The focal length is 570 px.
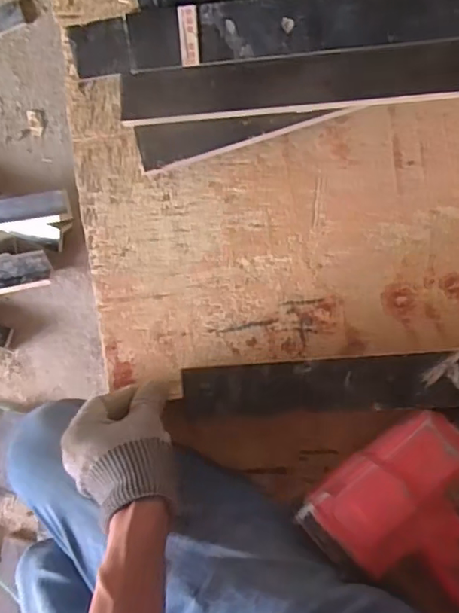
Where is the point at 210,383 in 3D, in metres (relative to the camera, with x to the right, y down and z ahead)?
(-0.016, 0.070, 0.508)

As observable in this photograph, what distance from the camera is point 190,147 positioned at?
562mm

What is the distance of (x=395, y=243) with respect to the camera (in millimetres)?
535

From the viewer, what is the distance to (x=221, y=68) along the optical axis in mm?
539

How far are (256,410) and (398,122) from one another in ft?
0.995

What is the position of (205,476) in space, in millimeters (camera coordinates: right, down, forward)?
(-23, 162, 535)

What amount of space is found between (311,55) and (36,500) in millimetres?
476

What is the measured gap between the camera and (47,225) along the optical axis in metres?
1.325

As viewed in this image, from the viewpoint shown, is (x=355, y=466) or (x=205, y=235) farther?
(x=205, y=235)

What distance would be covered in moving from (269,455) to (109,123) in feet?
1.249

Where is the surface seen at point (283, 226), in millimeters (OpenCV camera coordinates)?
(54, -78, 562)

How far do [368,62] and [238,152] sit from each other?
14.6 centimetres

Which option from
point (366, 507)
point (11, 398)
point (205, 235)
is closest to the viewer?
point (366, 507)

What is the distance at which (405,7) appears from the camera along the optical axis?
49.3 centimetres

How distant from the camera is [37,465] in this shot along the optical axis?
53.9 cm

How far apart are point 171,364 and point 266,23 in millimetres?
329

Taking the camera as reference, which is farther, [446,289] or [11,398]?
[11,398]

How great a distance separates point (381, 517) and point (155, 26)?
1.557 ft

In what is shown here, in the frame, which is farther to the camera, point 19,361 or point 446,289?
point 19,361

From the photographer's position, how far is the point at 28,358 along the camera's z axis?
4.402 ft

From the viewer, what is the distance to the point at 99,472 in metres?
0.445

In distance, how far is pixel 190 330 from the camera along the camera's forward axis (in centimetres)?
57.9

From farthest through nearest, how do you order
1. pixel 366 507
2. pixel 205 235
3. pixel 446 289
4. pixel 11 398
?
1. pixel 11 398
2. pixel 205 235
3. pixel 446 289
4. pixel 366 507
